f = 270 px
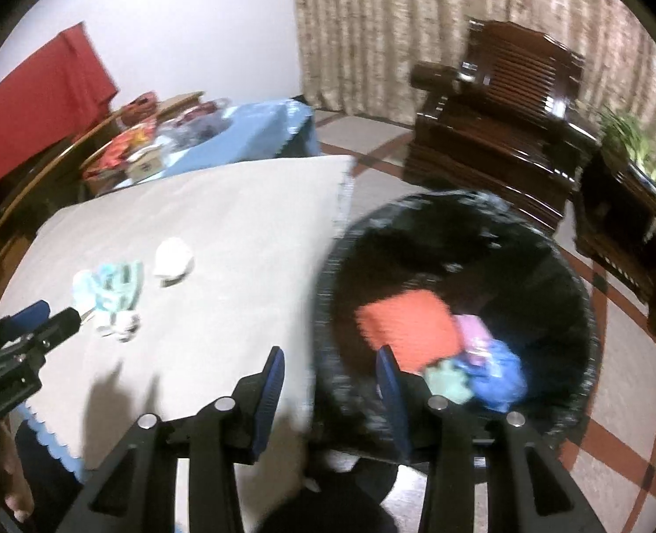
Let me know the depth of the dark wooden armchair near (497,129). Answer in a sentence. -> The dark wooden armchair near (497,129) sits 103.3 cm from the camera.
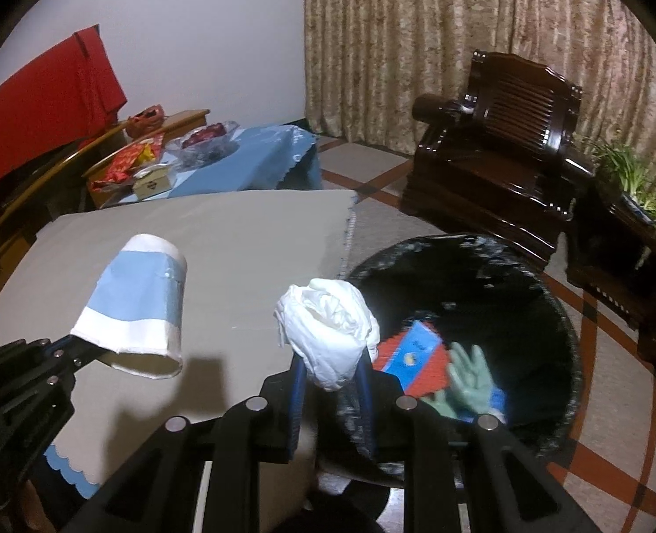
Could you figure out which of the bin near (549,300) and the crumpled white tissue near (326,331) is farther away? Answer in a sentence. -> Seen from the camera, of the bin near (549,300) and the crumpled white tissue near (326,331) the further one is the bin.
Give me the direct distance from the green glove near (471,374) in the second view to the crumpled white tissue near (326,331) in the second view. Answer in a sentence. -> As the crow flies, the green glove near (471,374) in the second view to the crumpled white tissue near (326,331) in the second view is 31.1 cm.
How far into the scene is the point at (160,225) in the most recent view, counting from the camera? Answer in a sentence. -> The depth at the point at (160,225) in the most recent view is 51.2 cm.
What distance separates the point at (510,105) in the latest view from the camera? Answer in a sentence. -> The point at (510,105) in the latest view lies at roughly 108.8 cm from the camera.
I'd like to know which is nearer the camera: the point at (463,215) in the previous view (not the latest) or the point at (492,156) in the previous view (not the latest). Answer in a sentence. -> Looking at the point at (463,215) in the previous view (not the latest) and the point at (492,156) in the previous view (not the latest), what sits nearer the lens is the point at (463,215) in the previous view (not the latest).
